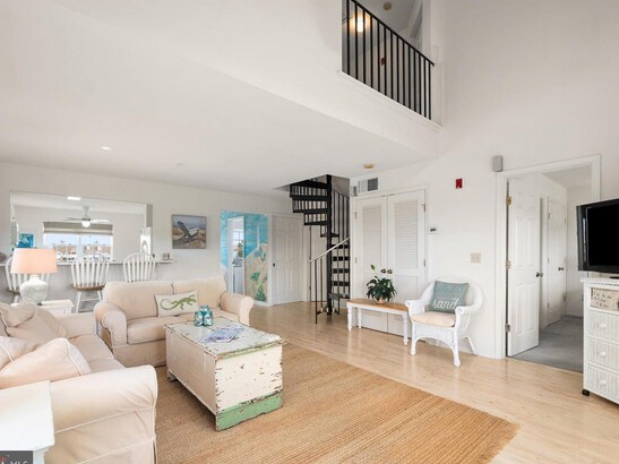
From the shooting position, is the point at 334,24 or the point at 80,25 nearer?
the point at 80,25

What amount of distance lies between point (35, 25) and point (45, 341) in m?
1.95

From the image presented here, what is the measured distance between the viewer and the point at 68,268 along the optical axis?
4.81 meters

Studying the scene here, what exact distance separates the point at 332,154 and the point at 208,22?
211cm

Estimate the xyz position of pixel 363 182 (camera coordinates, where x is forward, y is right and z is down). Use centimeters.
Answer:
(524, 86, -77)

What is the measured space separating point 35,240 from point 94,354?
8.53 metres

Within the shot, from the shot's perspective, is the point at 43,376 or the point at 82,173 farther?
the point at 82,173

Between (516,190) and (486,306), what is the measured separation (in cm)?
140

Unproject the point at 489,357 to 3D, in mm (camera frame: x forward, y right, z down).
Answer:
(3718, 2045, 1419)

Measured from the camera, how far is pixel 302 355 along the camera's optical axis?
3.78m

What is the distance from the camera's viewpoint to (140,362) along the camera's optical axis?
3.42 metres

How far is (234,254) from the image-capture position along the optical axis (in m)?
8.14

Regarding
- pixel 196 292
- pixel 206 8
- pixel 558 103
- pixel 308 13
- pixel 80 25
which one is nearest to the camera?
pixel 80 25

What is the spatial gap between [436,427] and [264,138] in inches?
115

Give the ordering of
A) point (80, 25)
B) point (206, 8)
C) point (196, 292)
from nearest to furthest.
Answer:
point (80, 25) < point (206, 8) < point (196, 292)

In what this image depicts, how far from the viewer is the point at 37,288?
3406 millimetres

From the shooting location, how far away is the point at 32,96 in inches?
99.8

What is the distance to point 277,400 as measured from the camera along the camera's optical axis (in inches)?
99.2

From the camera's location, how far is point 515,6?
3634 mm

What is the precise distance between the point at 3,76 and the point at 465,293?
4507 millimetres

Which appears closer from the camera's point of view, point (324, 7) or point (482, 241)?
point (324, 7)

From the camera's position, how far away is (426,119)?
156 inches

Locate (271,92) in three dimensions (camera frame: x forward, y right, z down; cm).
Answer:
(244, -28, -102)
